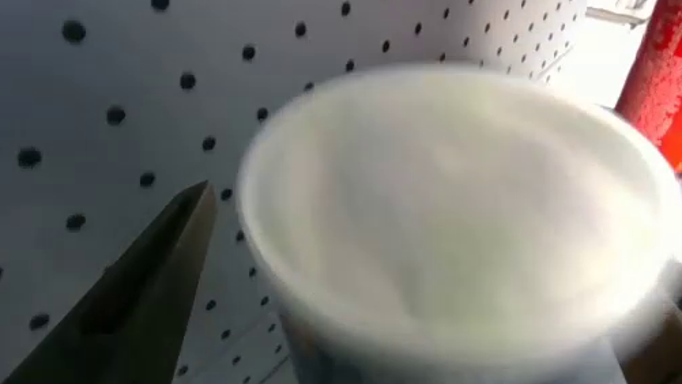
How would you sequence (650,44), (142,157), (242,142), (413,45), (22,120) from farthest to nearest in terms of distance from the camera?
(650,44), (413,45), (242,142), (142,157), (22,120)

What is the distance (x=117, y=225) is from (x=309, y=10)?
10.3cm

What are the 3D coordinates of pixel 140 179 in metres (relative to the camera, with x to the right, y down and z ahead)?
(-0.065, -0.004, 0.147)

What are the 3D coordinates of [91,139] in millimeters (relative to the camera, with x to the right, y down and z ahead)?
(-71, -15, 130)

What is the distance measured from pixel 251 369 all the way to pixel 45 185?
145 mm

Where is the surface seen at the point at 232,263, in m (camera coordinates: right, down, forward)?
(-0.046, 0.031, 0.190)

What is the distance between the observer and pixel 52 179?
0.126 m

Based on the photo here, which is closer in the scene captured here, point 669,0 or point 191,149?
point 191,149

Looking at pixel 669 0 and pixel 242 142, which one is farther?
pixel 669 0

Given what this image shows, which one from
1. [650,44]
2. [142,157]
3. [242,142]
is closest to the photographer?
[142,157]

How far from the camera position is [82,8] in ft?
0.387

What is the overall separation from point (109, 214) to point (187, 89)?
0.152ft

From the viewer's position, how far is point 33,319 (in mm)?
136

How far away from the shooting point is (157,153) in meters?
0.146

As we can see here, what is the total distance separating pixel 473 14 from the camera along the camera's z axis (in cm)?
26.3

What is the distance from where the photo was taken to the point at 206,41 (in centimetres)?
14.5

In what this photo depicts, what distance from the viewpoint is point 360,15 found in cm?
19.4

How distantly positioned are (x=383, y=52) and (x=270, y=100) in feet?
0.227

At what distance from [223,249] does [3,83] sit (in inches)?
3.75

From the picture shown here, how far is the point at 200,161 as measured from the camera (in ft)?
0.523

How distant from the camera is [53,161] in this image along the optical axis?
12.5 centimetres

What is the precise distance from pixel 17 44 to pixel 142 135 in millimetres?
38

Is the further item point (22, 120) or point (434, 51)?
point (434, 51)
